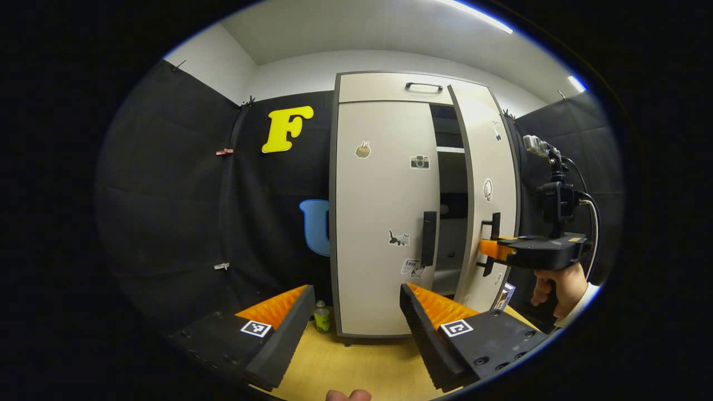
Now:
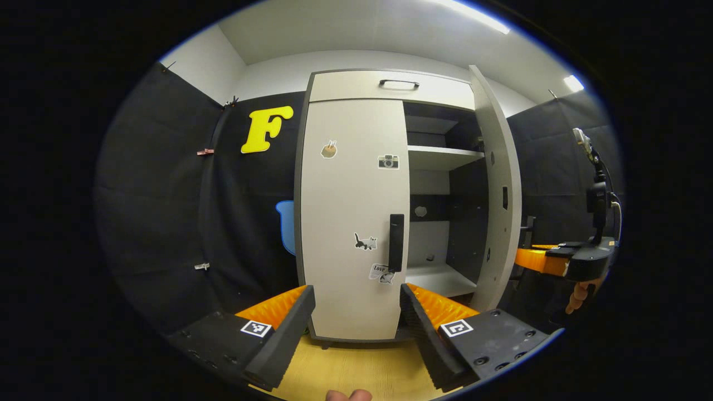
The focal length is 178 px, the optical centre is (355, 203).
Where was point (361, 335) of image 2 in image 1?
[387, 331]
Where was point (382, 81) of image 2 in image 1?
[408, 84]
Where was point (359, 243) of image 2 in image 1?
[392, 239]
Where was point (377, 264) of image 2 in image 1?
[409, 260]
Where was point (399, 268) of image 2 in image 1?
[430, 263]
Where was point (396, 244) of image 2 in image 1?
[429, 239]
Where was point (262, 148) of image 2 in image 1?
[284, 148]
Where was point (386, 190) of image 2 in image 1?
[418, 189]
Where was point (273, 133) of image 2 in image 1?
[294, 133]
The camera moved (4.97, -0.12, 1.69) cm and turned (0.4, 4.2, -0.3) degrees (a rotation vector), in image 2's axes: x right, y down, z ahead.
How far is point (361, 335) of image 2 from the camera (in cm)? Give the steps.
In image 1: (387, 331)
Lens distortion: too large to triangulate
Depth by eye ≈ 40.3 cm
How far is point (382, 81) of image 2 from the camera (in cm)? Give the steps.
In image 1: (408, 84)
Lens distortion: too large to triangulate
Depth by eye ≈ 38.7 cm
